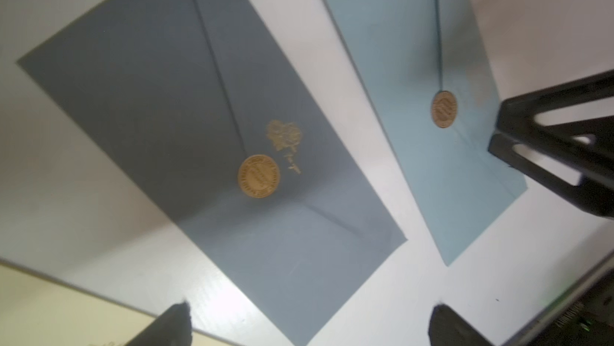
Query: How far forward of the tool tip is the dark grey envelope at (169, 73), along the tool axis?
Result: Close to 8.1 centimetres.
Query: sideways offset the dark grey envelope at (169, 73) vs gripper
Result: 7.7 centimetres left, roughly.
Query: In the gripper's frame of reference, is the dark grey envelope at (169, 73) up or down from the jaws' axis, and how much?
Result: Move the gripper 7.4 centimetres up.
